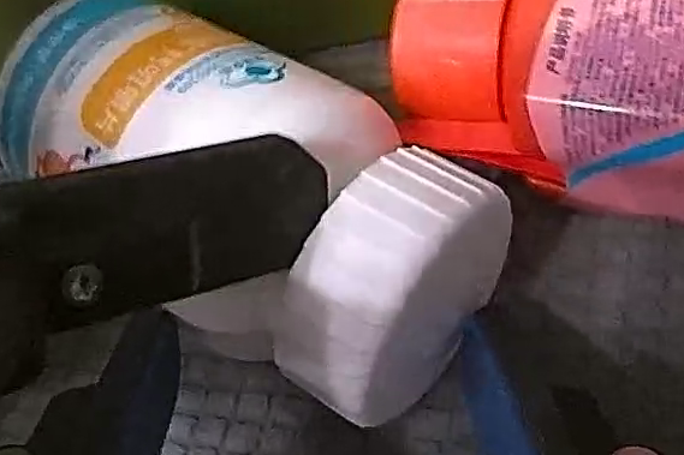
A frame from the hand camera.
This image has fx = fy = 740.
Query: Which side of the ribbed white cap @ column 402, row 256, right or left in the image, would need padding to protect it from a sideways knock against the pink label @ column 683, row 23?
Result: Right
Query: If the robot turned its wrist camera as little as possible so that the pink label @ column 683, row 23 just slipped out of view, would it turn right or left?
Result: Left
